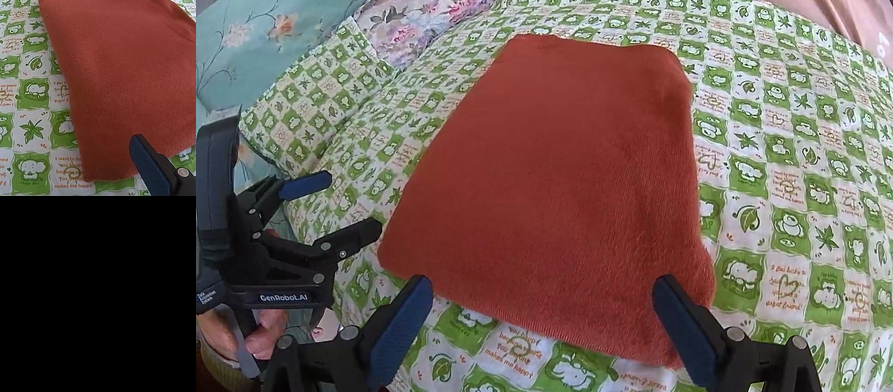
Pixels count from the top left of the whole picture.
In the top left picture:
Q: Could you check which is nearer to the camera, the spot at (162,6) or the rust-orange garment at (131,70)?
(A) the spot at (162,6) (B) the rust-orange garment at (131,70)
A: B
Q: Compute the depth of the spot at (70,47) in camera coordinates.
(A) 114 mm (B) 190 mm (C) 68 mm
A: B
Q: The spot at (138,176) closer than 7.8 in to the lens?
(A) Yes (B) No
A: A
